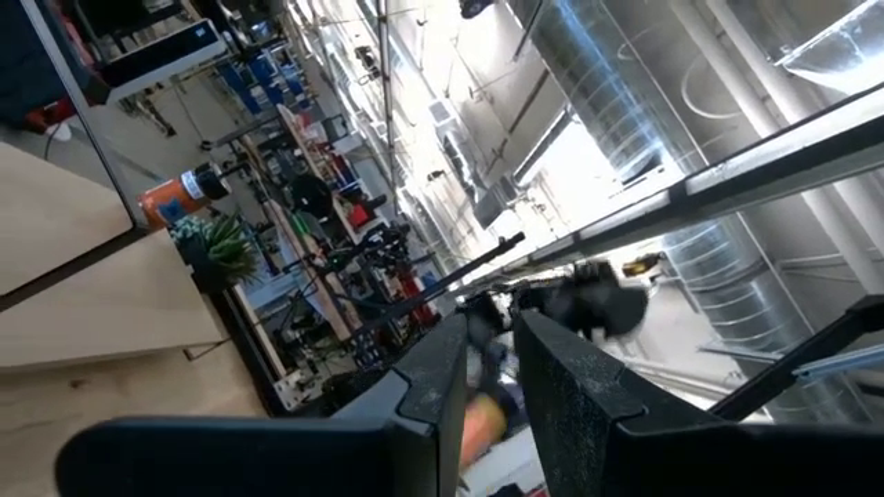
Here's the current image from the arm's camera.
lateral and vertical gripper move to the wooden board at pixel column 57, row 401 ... Left: 31 cm and down: 17 cm
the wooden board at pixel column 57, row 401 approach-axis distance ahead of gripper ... 18 cm
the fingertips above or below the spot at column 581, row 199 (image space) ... Below
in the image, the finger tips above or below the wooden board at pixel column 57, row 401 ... Above
